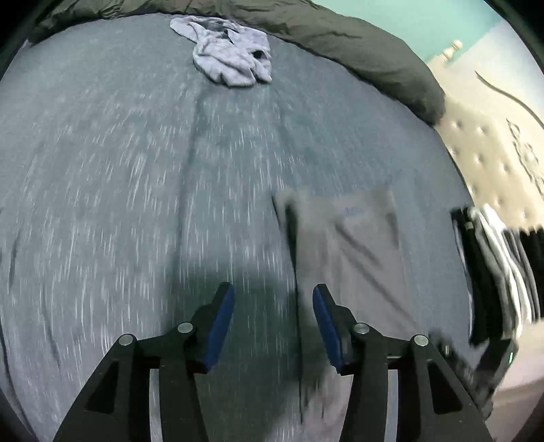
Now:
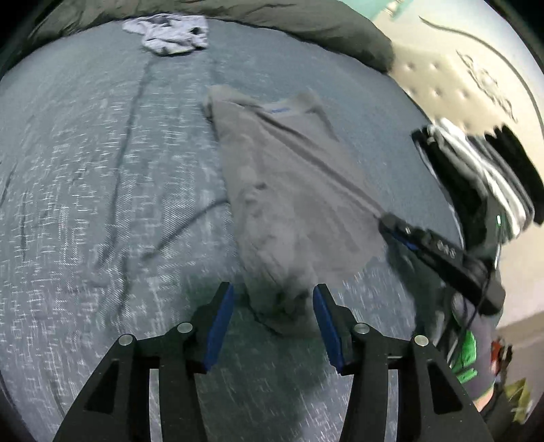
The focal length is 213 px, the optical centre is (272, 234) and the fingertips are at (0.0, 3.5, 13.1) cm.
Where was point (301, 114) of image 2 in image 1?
[373, 219]
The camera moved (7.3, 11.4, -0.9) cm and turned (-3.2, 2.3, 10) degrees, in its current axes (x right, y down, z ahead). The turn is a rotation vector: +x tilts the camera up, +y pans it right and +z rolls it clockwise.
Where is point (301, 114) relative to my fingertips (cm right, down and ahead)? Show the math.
Match in image 1: (373, 219)
Lens distortion: too large to triangulate
Depth ≈ 27.7 cm
Right of the camera ≈ 4.3 cm
Down from the camera ≈ -18.0 cm
Offset = (right, down, depth) - fingertips = (4.3, -18.0, 27.7) - (0.0, 3.5, 13.1) = (4.3, -21.5, 14.6) cm
Between the fingers? no
